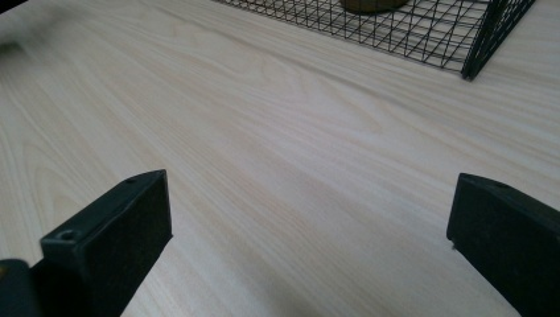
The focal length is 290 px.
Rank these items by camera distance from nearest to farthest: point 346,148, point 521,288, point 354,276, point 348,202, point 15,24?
point 521,288, point 354,276, point 348,202, point 346,148, point 15,24

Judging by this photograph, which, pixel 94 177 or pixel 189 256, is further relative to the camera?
pixel 94 177

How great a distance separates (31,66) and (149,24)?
141 millimetres

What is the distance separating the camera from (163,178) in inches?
3.33

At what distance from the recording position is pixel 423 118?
6.95 inches

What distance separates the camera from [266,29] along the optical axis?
10.73 inches

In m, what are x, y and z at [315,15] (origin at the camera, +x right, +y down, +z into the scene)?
(0.033, -0.136, 0.271)

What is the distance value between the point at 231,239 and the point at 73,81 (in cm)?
25.6

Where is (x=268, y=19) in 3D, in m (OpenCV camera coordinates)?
(-0.011, -0.138, 0.284)

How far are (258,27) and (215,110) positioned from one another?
0.370ft

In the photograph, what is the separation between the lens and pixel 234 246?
152mm

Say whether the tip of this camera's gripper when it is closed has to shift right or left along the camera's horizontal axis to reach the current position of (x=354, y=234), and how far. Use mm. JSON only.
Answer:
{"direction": "right", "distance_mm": 29}

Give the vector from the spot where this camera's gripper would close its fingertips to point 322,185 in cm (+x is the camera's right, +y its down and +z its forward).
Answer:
(1.6, 0.9, 5.0)

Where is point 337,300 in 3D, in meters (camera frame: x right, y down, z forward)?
(0.026, 0.063, 0.128)

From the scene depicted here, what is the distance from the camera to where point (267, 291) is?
0.446 feet

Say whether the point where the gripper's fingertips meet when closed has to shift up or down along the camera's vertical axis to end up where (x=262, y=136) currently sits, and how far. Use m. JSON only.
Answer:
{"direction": "up", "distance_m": 0.021}

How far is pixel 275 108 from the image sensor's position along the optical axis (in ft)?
0.679

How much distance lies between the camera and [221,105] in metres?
0.221

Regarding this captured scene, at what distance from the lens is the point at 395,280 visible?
0.418 feet

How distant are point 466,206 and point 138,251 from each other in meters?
0.091

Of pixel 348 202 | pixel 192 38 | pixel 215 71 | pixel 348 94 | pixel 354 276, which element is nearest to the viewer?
pixel 354 276

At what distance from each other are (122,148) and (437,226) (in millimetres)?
212

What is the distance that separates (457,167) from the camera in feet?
0.502

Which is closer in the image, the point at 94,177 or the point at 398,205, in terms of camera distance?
the point at 398,205

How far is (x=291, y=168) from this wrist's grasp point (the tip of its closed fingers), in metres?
0.061

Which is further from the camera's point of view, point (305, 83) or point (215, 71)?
point (215, 71)

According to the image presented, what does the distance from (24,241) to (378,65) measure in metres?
0.267
